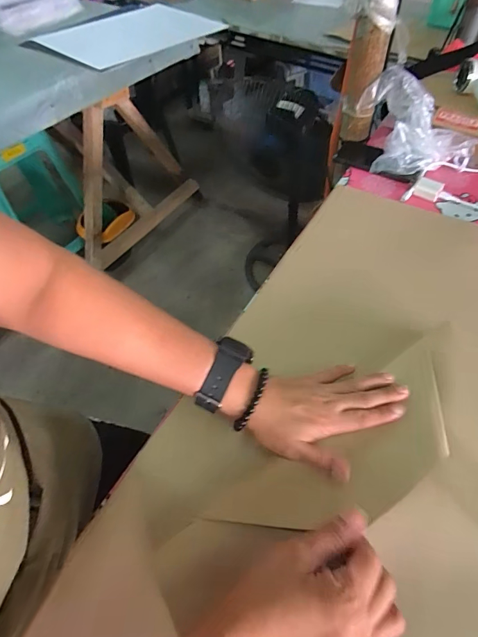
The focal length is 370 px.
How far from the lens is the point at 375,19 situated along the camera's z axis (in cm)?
53.9

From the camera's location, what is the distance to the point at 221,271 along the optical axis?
1.701 m

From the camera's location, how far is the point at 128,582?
1.103ft

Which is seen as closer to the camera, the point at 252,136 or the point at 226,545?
the point at 226,545

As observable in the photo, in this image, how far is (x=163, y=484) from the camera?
38.2 centimetres

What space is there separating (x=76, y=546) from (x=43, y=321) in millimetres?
205

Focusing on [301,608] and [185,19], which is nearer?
[301,608]

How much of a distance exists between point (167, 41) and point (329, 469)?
1274 millimetres

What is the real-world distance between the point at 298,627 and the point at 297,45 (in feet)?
5.939

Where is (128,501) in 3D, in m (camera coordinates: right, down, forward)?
(-0.101, 0.171, 0.377)

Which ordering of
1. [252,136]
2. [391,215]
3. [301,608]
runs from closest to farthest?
[301,608] → [391,215] → [252,136]

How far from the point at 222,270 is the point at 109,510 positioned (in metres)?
1.388

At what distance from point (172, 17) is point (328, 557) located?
5.157 ft

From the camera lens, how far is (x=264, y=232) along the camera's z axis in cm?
169.3

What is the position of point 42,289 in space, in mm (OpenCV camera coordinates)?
(-155, -26, 311)

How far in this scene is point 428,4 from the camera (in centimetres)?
164.1

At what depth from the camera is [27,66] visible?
3.418 ft

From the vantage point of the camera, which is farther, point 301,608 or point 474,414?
point 474,414

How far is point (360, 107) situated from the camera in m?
0.644

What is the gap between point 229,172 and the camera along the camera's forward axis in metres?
1.942

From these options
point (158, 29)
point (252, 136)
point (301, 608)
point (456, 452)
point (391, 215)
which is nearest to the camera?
point (301, 608)

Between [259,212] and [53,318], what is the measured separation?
158.3 centimetres

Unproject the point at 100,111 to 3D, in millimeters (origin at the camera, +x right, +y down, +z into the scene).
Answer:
(-440, -675, 1182)
